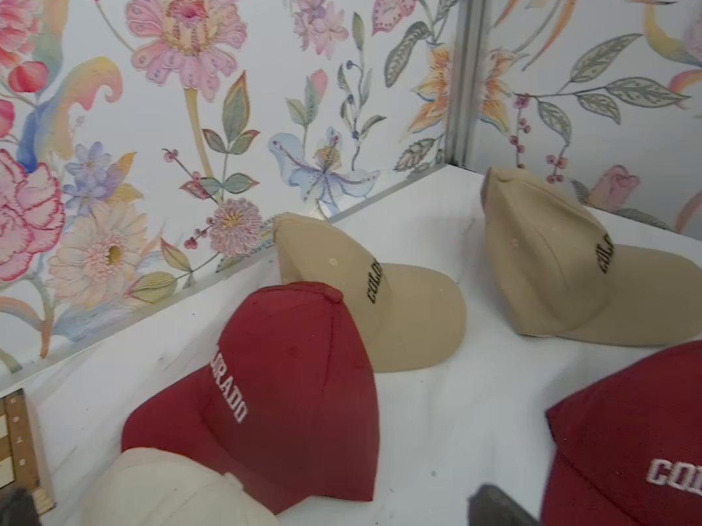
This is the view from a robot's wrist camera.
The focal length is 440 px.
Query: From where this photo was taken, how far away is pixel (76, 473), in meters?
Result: 0.343 m
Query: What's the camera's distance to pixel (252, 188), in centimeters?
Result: 62.4 cm
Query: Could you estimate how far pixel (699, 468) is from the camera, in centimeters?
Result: 29.0 cm
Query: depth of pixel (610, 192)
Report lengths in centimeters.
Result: 77.0 cm
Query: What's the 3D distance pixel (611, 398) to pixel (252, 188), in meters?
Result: 0.459 m
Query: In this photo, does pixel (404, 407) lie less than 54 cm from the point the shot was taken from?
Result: Yes
